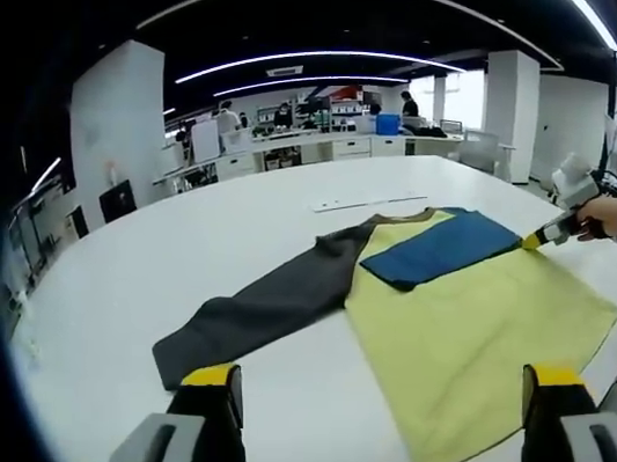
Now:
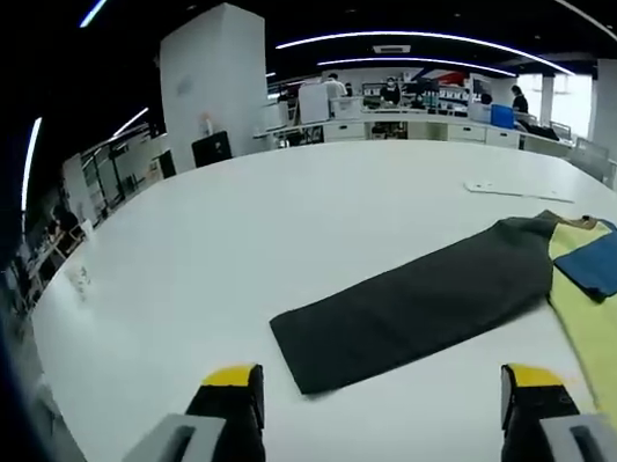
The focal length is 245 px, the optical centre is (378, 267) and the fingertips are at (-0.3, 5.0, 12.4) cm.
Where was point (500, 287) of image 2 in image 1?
[308, 295]
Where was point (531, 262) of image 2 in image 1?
[337, 268]
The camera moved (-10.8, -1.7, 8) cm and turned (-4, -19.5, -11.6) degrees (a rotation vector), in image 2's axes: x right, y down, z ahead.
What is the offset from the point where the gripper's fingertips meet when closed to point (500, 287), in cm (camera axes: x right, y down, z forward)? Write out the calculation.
Same point in image 1: (308, 295)
Lens distortion: too large to triangulate
Estimated depth ≈ 23.4 cm
Right of the camera ≈ 12.8 cm
Down from the camera ≈ 2.1 cm
From the fingertips = (right, down, depth) − fingertips = (12.8, 2.1, 23.4) − (-0.3, 5.0, 12.4) = (13.1, -2.9, 11.0) cm
If I closed now, would that point be between the fingertips? no
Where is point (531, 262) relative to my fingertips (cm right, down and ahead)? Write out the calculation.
Same point in image 1: (337, 268)
Lens distortion: too large to triangulate
Estimated depth ≈ 25.8 cm
Right of the camera ≈ 18.7 cm
Down from the camera ≈ -0.7 cm
From the fingertips = (right, down, depth) − fingertips = (18.7, -0.7, 25.8) − (-0.3, 5.0, 12.4) = (19.0, -5.7, 13.4) cm
If I closed now, would that point be between the fingertips? no
